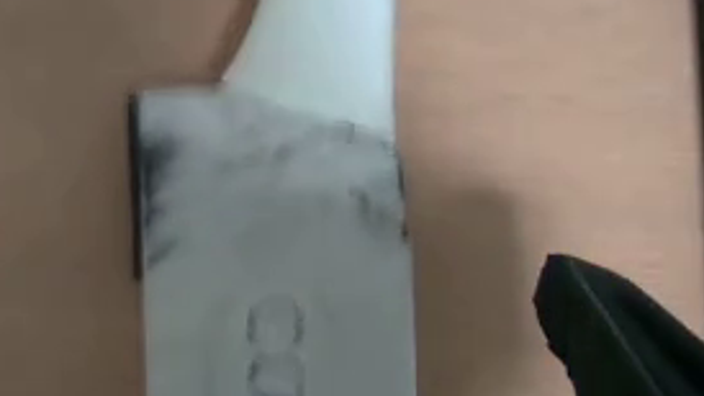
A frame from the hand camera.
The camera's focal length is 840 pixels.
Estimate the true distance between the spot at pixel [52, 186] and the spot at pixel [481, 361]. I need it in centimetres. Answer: It comes to 8.2 centimetres.
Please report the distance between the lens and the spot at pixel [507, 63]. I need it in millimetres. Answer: 170 millimetres or so.
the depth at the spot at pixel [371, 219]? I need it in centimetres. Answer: Close to 14.3 centimetres.
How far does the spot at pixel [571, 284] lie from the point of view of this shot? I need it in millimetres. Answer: Roughly 125 millimetres.
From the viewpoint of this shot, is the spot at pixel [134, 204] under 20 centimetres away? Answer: yes
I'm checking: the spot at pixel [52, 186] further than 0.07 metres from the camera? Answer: yes
